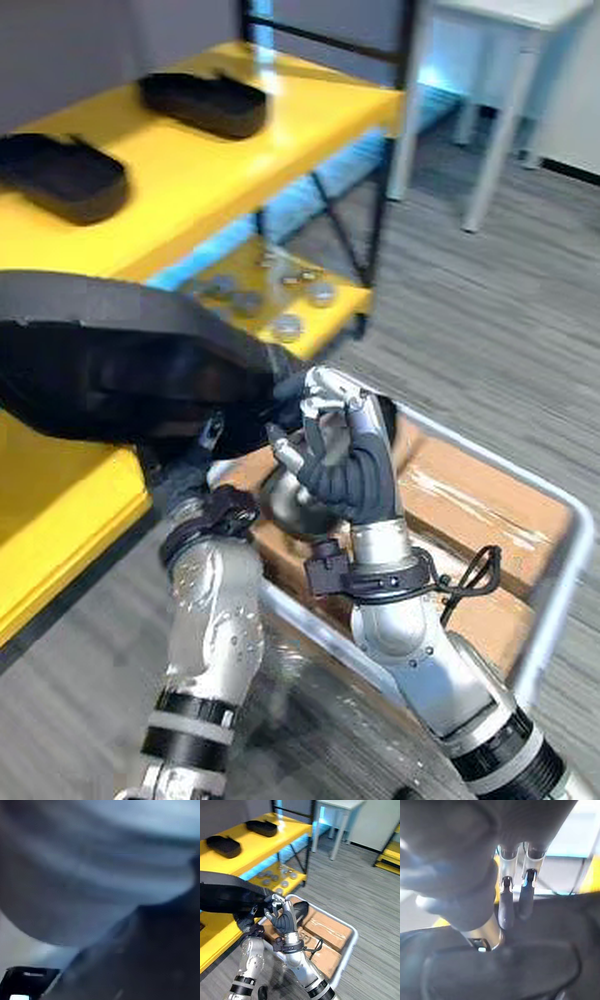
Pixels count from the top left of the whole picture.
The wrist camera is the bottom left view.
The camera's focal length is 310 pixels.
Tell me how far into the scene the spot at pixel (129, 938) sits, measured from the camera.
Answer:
about 8.7 cm
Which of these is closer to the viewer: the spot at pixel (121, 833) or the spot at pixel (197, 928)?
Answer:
the spot at pixel (121, 833)
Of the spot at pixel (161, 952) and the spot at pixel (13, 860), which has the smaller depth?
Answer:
the spot at pixel (13, 860)
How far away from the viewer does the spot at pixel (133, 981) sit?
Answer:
about 8.3 cm
